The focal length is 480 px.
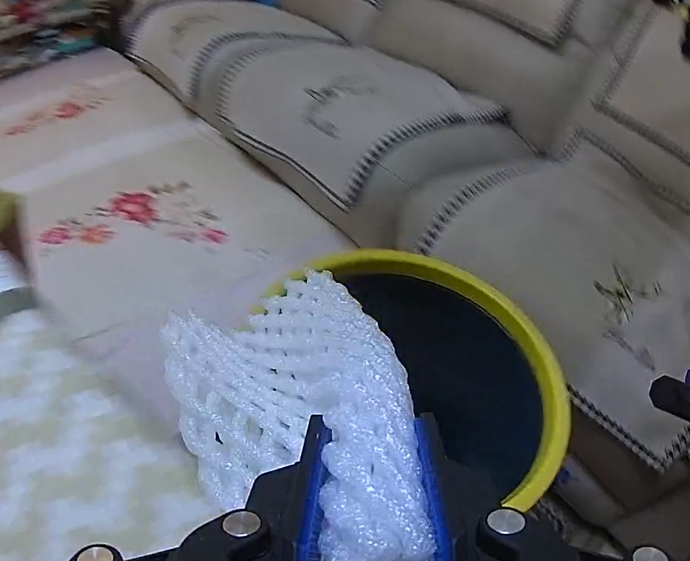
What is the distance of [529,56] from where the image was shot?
115.8 centimetres

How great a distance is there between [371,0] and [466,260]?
1159 mm

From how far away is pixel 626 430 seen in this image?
2.142 ft

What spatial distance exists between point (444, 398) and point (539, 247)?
0.475 m

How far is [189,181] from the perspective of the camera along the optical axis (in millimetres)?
1200

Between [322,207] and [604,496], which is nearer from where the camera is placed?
[604,496]

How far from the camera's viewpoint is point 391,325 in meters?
0.413

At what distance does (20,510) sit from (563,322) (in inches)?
29.93

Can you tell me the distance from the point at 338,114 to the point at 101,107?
38.79 inches

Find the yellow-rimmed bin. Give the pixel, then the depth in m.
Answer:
(533, 343), 0.346 m

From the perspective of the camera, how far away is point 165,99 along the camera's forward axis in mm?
1537

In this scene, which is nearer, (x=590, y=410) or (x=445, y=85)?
(x=590, y=410)

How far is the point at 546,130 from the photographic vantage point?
1.184m

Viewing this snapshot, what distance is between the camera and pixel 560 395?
310mm

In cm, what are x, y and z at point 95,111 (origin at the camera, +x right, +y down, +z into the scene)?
(-86.6, -60.1, 143.4)

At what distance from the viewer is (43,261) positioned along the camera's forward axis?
91.9 cm

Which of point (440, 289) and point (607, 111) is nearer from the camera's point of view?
point (440, 289)

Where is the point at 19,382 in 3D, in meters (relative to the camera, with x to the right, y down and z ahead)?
(-0.167, 0.048, 0.199)

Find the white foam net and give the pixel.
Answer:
(292,366)
